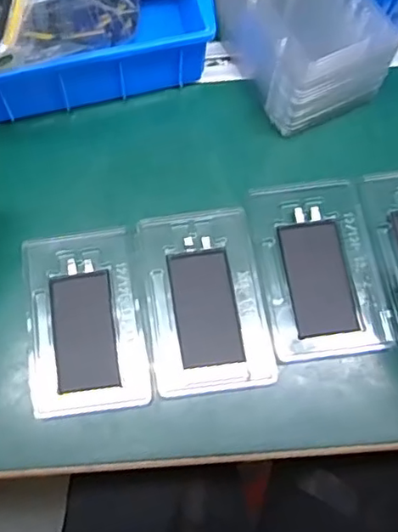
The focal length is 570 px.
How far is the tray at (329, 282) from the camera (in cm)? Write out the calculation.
Edge pixels: (301, 184), (335, 358)
Real size ≈ 13.1 cm
Apparent size = √((335 - 301)² + (358 - 184)²) = 177 px
Distance from the camera = focal length × real size / apparent size = 570 × 13.1 / 177 = 42.2 cm
